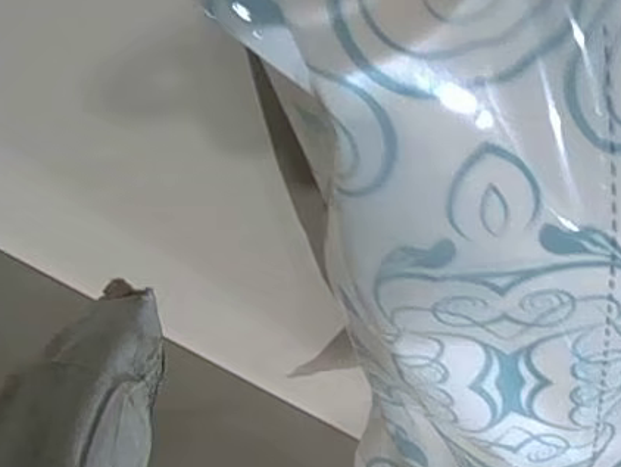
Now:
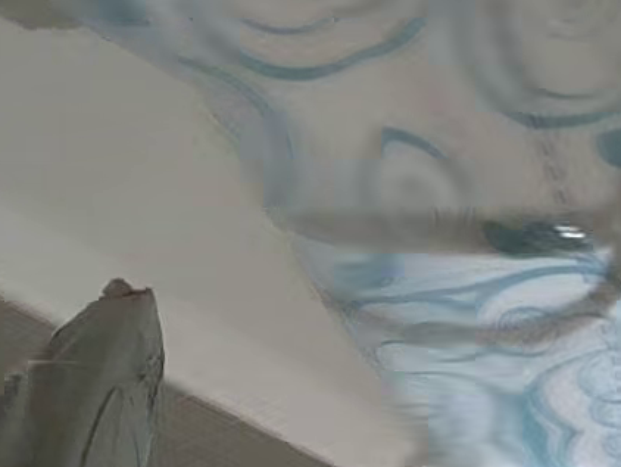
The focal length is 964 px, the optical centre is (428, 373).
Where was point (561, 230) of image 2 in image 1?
[604, 234]
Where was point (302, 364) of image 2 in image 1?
[217, 279]
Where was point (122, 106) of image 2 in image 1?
[83, 22]
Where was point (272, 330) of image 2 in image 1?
[195, 247]
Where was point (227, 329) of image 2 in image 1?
[147, 244]
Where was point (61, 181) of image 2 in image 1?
out of view
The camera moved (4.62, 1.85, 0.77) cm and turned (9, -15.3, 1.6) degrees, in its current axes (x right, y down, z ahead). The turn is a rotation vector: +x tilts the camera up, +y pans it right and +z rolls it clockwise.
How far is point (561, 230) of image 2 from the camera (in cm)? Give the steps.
Same point in image 1: (604, 234)
Lens distortion: small
Without the rotation = (604, 234) rotated by (-9, 15.3, -1.6) degrees = (885, 373)
Parallax in x = 885 − 561 = 324 px
Pixels from centre = 885 − 428 = 457 px
Depth = (focal length × move right − pixels from centre × move ahead) ÷ parallax = (964 × 4.62 − 457 × 0.77) ÷ 324 = (4453.68 − 351.89) ÷ 324 = 4101.79 ÷ 324 = 12.7 cm
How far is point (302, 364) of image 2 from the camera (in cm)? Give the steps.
Same point in image 1: (217, 279)
Lens distortion: small
Without the rotation = (217, 279) rotated by (-9, 15.3, -1.6) degrees = (478, 434)
Parallax in x = 478 − 302 = 176 px
Pixels from centre = 478 − 428 = 50 px
Depth = (focal length × move right − pixels from centre × move ahead) ÷ parallax = (964 × 4.62 − 50 × 0.77) ÷ 176 = (4453.68 − 38.5) ÷ 176 = 4415.18 ÷ 176 = 25.1 cm
